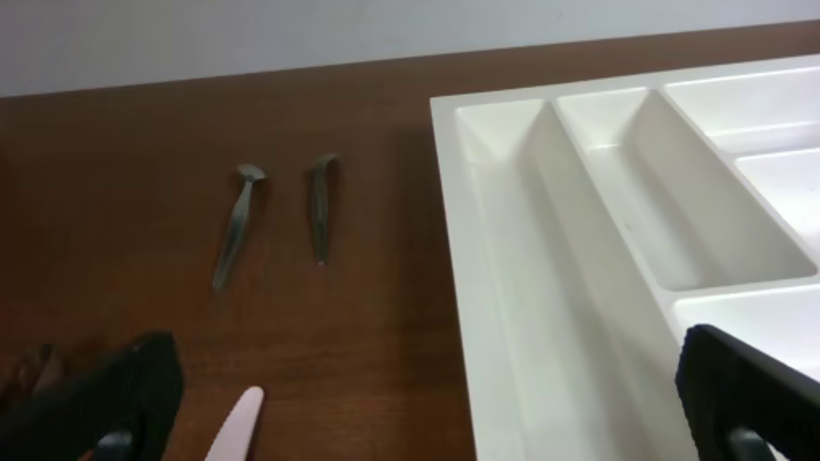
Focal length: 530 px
- the container at (538,250) lateral offset from the fingertips: Right by 6.9cm.
- the container at (538,250) forward distance from tips along the tool axis: 21.9cm.
